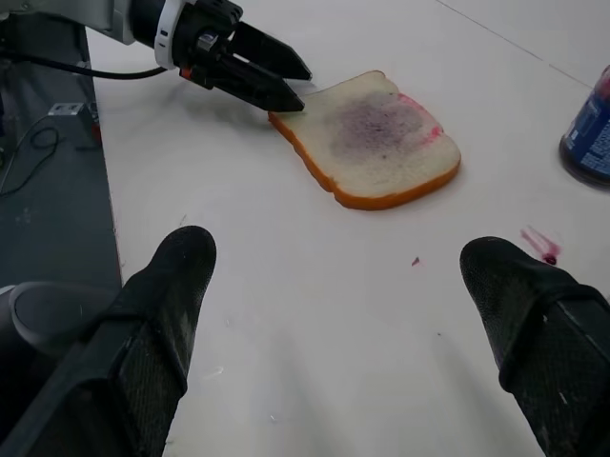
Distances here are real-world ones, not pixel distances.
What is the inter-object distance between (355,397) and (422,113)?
21.0cm

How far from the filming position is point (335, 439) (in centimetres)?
16.8

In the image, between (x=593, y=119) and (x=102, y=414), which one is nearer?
(x=102, y=414)

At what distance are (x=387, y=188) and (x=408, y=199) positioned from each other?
0.018m

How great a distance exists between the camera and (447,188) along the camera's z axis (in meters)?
0.254

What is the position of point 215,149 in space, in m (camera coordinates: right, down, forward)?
(-0.067, -0.063, 0.298)

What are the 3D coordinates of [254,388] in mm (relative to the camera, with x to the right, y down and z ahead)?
(-23, 80, 185)

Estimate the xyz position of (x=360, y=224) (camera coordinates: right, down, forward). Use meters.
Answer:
(0.039, -0.002, 0.241)

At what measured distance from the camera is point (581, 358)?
61mm

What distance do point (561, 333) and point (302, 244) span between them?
0.578 feet

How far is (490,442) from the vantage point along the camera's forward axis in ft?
0.533

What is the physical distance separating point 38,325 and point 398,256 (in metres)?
0.306

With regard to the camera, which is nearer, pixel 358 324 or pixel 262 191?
pixel 358 324

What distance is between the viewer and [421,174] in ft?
0.800

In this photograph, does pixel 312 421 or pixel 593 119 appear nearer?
pixel 312 421

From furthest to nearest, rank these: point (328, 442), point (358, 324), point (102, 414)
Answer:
1. point (358, 324)
2. point (328, 442)
3. point (102, 414)

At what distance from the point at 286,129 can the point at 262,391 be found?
0.627ft

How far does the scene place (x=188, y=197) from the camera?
0.269m

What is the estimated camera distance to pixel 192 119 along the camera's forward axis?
32.5 centimetres

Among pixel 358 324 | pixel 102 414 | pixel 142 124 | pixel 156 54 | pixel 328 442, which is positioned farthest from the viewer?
pixel 142 124

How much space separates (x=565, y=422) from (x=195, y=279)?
78mm

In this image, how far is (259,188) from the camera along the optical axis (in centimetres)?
26.8

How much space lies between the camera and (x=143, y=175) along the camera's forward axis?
0.288m
